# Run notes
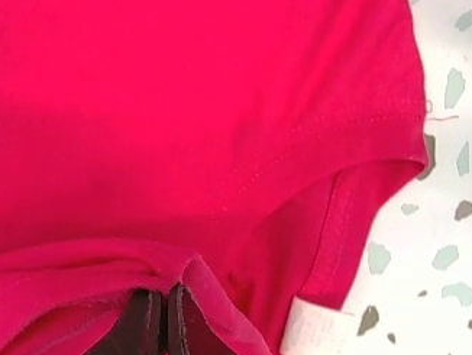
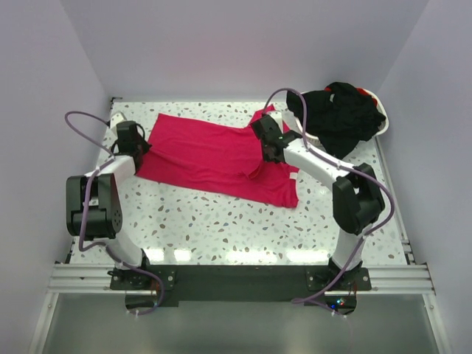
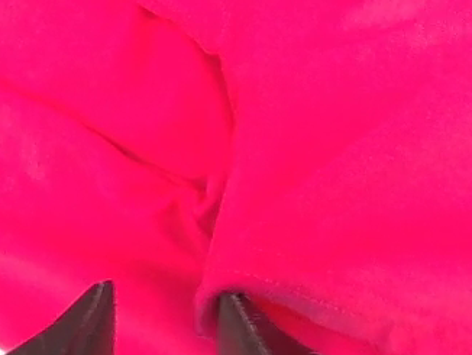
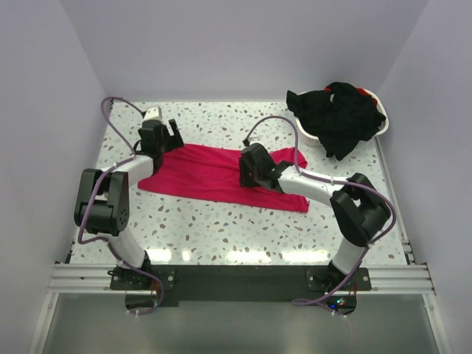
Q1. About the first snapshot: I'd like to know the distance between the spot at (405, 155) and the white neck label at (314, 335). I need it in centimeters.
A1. Around 8.3 centimeters.

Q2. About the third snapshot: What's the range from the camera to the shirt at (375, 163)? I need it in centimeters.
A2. Roughly 16.3 centimeters from the viewpoint.

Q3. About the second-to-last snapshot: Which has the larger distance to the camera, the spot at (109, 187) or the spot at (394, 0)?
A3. The spot at (109, 187) is further away.

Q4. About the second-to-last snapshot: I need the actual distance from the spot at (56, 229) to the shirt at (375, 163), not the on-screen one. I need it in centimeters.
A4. Approximately 11.3 centimeters.

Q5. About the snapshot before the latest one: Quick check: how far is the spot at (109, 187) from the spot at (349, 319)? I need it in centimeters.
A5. Around 8.9 centimeters.

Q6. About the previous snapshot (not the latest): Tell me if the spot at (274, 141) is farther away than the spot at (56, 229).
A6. no

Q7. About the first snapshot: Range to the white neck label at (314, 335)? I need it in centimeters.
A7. Its depth is about 23.3 centimeters.

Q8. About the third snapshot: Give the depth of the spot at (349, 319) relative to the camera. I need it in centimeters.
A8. The depth is 16.9 centimeters.

